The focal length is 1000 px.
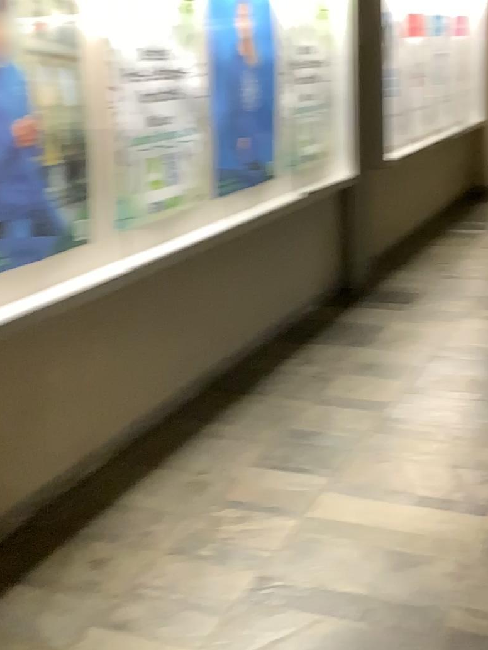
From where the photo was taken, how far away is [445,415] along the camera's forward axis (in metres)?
4.34

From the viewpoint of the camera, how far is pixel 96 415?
3849 mm

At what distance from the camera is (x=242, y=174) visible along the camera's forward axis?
485 cm

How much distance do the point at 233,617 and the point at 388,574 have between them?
1.68ft

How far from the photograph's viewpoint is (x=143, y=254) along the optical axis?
3.98m

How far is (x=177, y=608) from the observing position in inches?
116

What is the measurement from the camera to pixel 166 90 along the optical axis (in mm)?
4065

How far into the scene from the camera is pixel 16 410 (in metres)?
3.35

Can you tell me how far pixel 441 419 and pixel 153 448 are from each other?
1.21 metres

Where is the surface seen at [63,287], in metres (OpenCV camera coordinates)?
(-0.63, -0.13, 3.49)

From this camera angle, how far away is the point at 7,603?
300 centimetres

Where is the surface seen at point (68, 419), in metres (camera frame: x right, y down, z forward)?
(-0.64, 0.34, 3.67)

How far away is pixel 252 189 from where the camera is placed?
495 cm

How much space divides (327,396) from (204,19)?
1.80m

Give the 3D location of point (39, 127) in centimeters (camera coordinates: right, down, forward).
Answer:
(-68, -66, 327)
